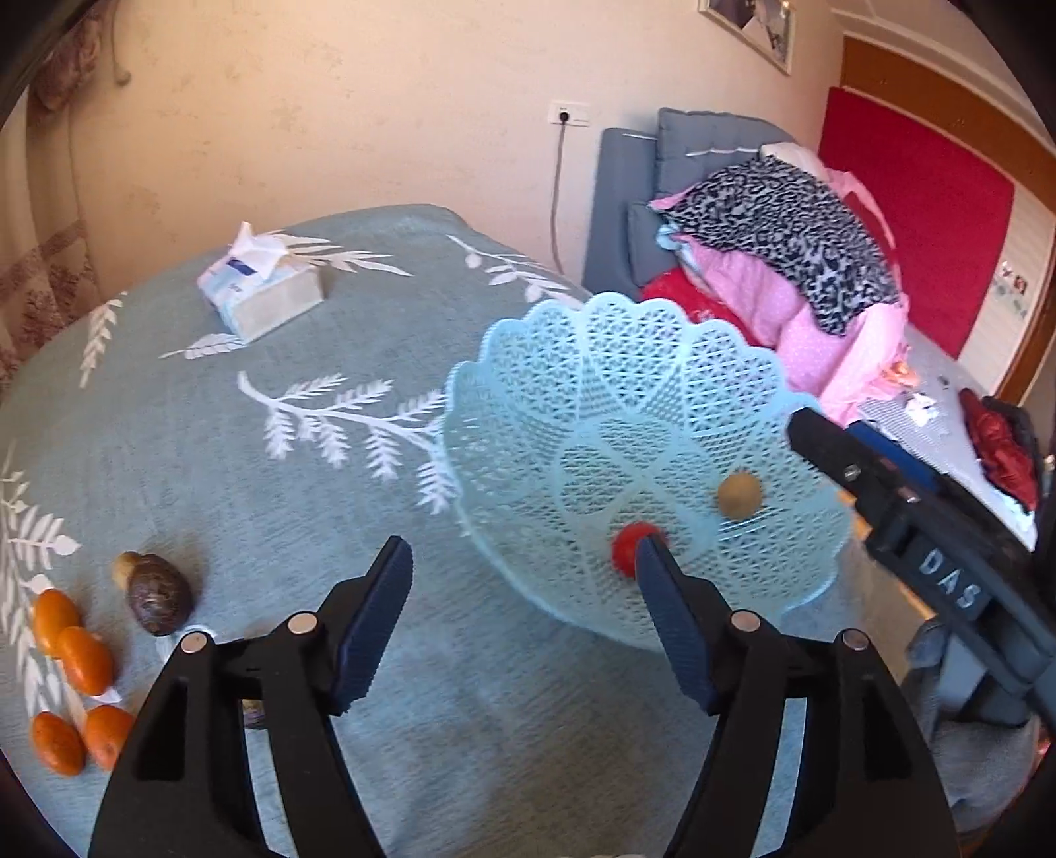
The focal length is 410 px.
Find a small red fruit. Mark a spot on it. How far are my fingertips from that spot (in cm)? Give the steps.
Where the fingertips would meet: pixel (523, 541), depth ~ 13.1 cm
Small red fruit: pixel (625, 550), depth ~ 17.9 cm
Ahead = object depth - fingertip depth = 17.9 - 13.1 = 4.8 cm
Right of the fingertips ~ 4.7 cm
Down from the fingertips ~ 1.8 cm
Distance = sqrt(ahead**2 + right**2 + down**2) = sqrt(4.8**2 + 4.7**2 + 1.8**2) = 7.0 cm
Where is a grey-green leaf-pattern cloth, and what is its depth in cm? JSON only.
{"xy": [263, 462], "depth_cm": 21.3}
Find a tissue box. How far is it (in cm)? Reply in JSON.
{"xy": [261, 290], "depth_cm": 27.4}
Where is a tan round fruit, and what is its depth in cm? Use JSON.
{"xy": [738, 494], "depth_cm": 19.8}
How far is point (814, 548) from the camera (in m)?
0.15
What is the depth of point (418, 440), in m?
0.24
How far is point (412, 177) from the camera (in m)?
0.98
